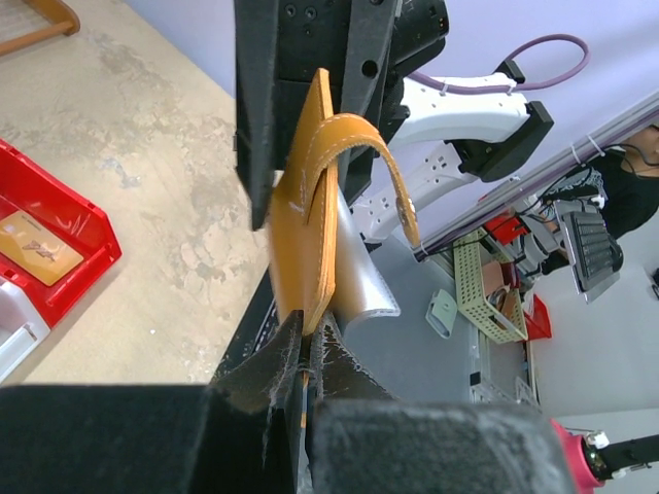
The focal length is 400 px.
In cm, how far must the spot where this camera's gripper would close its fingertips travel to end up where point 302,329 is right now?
2.7

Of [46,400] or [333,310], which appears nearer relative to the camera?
[46,400]

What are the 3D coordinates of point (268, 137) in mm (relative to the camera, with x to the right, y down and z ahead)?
(-29, -49, 173)

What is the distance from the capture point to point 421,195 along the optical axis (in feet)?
1.945

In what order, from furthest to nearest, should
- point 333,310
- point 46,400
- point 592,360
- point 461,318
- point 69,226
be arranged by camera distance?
point 592,360 > point 461,318 > point 69,226 > point 333,310 > point 46,400

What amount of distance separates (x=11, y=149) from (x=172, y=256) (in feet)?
0.730

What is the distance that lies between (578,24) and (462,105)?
17.42 inches

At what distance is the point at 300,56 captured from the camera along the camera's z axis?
0.188m

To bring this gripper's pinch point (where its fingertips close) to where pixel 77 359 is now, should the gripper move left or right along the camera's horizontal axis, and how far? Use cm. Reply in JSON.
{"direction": "left", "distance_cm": 27.5}

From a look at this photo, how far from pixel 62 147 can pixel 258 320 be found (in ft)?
1.200

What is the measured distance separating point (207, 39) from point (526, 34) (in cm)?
61.4

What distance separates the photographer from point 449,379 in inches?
34.28

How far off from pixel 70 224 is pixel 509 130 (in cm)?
52.5

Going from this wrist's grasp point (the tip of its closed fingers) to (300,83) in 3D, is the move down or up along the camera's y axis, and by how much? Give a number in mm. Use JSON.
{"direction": "up", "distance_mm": 104}

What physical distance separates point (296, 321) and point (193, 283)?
49.0 cm

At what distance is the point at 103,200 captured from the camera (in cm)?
54.6

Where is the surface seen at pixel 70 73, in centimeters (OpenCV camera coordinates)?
(-40.4, -27.1, 60.5)

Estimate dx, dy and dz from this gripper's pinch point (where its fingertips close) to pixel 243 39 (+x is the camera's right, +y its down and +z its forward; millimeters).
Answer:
(-32, -118, 28)

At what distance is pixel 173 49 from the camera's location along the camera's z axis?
79.2 centimetres

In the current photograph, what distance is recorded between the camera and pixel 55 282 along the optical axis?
0.452 m

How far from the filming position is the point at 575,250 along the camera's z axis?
717 mm

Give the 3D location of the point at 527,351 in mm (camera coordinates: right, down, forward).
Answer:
(1512, 790, 3115)

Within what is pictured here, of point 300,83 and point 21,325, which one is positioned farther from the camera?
point 21,325

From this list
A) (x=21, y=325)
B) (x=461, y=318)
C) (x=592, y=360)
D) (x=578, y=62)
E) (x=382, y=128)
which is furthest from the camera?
(x=592, y=360)

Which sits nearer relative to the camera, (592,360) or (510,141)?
(510,141)

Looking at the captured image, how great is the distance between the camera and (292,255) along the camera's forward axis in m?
0.159

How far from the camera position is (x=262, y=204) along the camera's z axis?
6.65 inches
